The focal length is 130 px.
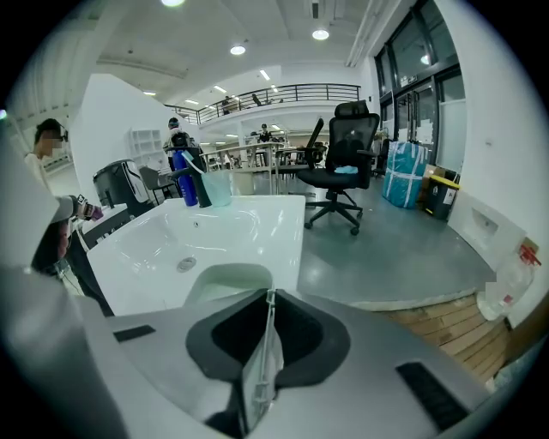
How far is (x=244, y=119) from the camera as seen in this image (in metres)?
4.242

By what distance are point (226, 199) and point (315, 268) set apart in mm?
639

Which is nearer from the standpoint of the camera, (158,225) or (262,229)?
(262,229)

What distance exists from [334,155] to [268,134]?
3687 mm

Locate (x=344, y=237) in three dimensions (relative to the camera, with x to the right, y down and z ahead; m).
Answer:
(0.558, 0.111, 0.966)

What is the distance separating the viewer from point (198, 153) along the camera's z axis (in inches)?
11.85

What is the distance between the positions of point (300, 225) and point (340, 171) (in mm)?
1001

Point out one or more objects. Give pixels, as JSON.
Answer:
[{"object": "pale cup", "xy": [225, 287]}]

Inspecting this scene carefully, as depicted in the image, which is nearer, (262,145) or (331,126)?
(331,126)

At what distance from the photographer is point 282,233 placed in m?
0.214

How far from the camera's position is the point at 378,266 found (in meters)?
0.682

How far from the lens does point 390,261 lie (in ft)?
2.290

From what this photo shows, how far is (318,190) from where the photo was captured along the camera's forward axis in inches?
81.50

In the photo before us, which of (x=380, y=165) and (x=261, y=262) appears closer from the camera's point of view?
(x=261, y=262)

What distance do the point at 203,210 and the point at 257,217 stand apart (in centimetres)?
18.9

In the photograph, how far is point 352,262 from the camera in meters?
0.741

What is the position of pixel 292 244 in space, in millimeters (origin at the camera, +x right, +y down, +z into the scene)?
(25, 30, 186)

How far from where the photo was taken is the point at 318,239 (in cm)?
97.2
